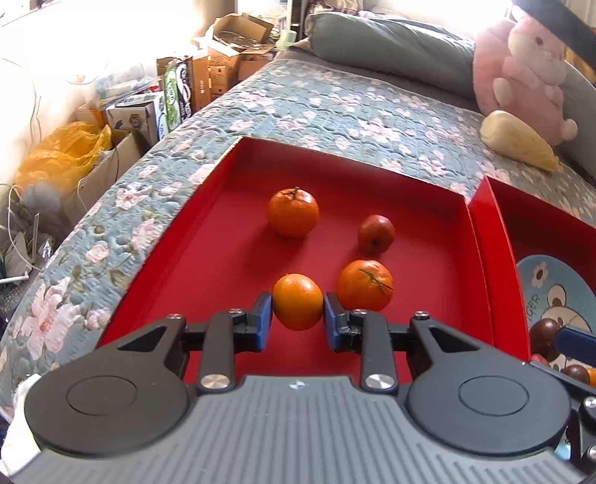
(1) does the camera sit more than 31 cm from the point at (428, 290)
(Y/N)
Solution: N
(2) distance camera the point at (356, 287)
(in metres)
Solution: 0.175
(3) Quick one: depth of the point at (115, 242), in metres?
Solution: 0.204
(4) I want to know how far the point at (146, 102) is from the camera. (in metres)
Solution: 0.803
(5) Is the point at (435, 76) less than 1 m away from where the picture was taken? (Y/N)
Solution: Y
